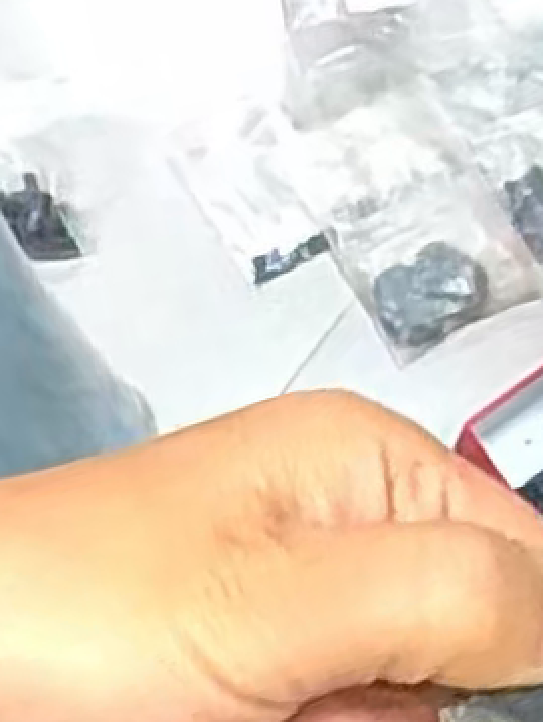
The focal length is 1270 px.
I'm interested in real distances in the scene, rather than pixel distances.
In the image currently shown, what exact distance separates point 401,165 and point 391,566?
579 mm

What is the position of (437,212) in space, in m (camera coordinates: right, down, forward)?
(0.093, -0.082, 0.710)

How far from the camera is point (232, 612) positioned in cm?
15.3

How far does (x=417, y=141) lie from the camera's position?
0.711 metres

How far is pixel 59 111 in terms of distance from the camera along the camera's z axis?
0.700 meters

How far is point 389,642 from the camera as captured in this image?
0.147 m

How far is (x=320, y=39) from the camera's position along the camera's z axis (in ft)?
2.355

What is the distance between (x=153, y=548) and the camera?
158 mm

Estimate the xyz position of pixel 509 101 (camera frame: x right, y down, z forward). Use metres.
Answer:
(0.141, -0.152, 0.754)

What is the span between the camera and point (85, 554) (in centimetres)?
15.8

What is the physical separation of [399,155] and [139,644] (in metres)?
0.583

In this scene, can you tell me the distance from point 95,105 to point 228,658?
0.586m

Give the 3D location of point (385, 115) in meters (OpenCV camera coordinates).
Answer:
(0.066, -0.139, 0.734)

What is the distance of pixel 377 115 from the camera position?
2.408 feet

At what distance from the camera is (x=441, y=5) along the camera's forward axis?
74.4cm
